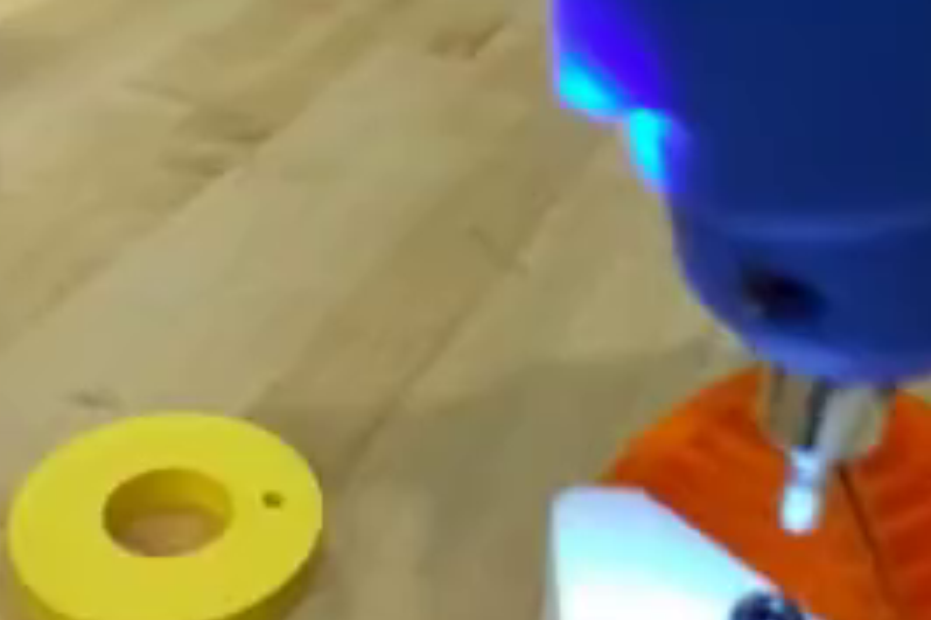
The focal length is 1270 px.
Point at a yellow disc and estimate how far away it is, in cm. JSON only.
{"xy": [141, 611], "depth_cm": 33.7}
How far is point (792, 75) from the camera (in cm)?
7.9
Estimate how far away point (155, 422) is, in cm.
39.7
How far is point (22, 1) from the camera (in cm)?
68.3
